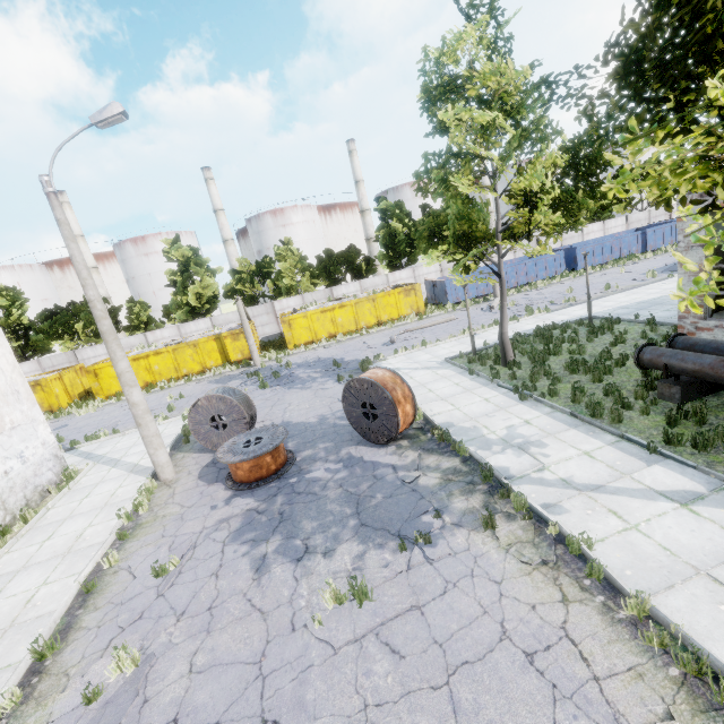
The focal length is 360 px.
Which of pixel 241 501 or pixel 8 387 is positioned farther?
pixel 8 387

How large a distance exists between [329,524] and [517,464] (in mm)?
4312

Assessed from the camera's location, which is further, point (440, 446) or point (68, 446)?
point (68, 446)

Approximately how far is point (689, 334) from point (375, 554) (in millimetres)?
12025

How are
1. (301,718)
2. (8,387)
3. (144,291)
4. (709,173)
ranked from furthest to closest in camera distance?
(144,291) → (8,387) → (301,718) → (709,173)

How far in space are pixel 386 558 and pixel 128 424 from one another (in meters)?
17.4

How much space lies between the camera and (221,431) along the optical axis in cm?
1237

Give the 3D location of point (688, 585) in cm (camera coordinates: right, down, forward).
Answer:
(433, 297, 480)

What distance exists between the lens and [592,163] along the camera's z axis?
10.7 m

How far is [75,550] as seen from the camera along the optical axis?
8836 millimetres

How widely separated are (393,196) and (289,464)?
6508cm

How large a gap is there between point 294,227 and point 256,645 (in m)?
62.9

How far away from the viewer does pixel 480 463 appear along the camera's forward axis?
7773 millimetres

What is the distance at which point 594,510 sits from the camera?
6363 mm

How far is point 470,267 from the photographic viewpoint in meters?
13.5

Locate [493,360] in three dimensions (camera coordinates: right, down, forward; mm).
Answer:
(5299, -68, 14555)

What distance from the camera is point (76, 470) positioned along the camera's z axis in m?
13.7

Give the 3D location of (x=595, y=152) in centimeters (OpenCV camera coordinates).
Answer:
(677, -608, 1048)

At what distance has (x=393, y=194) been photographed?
65812 millimetres

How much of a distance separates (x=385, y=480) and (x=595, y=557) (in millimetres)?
4425

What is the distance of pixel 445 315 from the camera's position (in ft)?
91.8

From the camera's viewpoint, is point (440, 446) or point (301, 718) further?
point (440, 446)

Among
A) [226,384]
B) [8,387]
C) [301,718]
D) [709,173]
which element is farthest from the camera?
[226,384]
